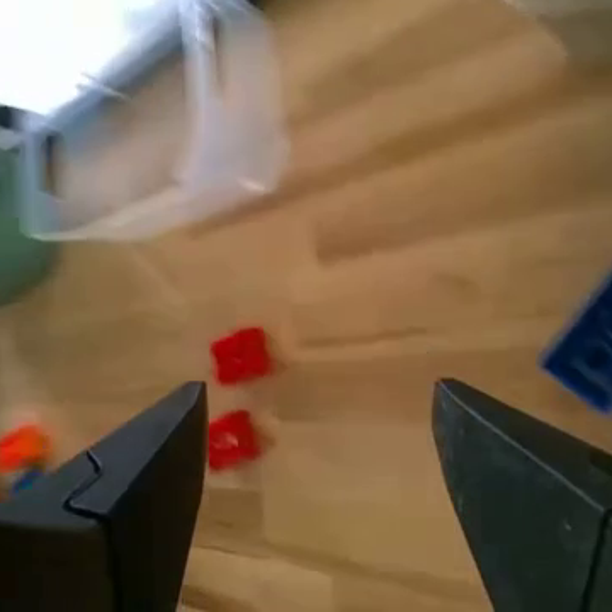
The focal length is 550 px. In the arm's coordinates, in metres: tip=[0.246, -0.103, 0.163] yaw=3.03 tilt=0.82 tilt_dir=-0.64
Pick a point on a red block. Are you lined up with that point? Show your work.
Red block: at (232, 432)
Going straight down, the gripper lands at: (557, 360)
Gap right in the picture: about -0.193 m
Gap up in the picture: about -0.055 m
Picture right, in the arm's axes = (cos(yaw), sin(yaw)) = (cos(3.03), sin(3.03)) = (-0.994, 0.111)
Picture up, in the arm's axes = (-sin(yaw), cos(yaw)) = (-0.111, -0.994)
Move = gap right * picture right + gap up * picture up = -0.193 * (-0.994, 0.111) + (-0.055) * (-0.111, -0.994) = (0.198, 0.033) m
New position = tip + move = (0.246, -0.103) + (0.198, 0.033) = (0.444, -0.070) m
Length of the move = sqrt(0.198^2 + 0.033^2) = 0.201 m
Lined up (within 0.02 m)? 0.201 >= 0.02, so no
